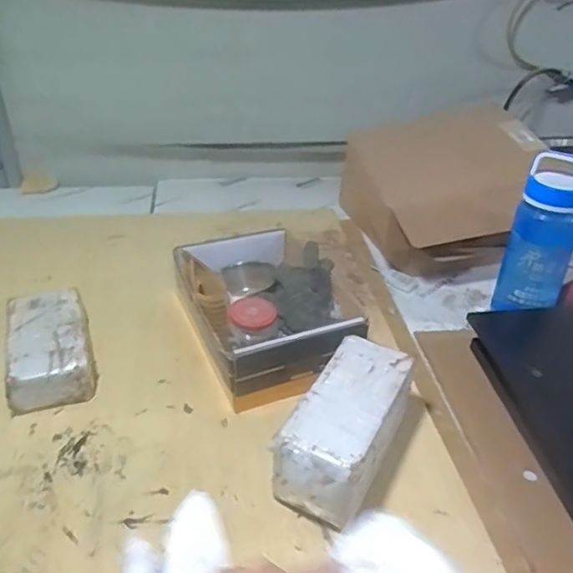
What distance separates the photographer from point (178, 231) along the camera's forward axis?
1.21 meters

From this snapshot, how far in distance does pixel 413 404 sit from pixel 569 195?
421 millimetres

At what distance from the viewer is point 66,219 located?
4.176 feet

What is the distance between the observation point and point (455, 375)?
0.89m

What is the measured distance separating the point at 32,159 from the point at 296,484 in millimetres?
1135

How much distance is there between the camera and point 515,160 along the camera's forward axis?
42.56 inches

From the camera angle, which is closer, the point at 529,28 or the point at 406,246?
the point at 406,246

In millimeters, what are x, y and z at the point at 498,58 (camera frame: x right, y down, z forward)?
(528, -567, 1415)

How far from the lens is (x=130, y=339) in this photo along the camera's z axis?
0.94 metres

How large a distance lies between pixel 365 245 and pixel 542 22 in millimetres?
726

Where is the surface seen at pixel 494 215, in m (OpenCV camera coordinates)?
(0.368, -0.125, 1.006)

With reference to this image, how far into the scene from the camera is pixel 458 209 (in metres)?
1.02

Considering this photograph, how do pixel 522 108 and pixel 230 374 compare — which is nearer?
pixel 230 374

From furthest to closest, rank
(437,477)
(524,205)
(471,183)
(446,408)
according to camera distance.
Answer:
(471,183)
(524,205)
(446,408)
(437,477)

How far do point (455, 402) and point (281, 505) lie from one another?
0.32 m

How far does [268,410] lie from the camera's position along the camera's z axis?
791 mm

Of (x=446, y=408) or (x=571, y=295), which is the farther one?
(x=571, y=295)

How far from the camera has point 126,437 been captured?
752 millimetres

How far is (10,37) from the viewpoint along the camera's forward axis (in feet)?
3.81

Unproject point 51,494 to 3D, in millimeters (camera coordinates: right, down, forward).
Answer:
(-282, 249, 681)

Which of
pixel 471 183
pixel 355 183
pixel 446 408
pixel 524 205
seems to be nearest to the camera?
pixel 446 408

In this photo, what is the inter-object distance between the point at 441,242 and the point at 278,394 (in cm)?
41.7

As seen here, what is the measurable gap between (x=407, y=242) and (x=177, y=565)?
29.54 inches
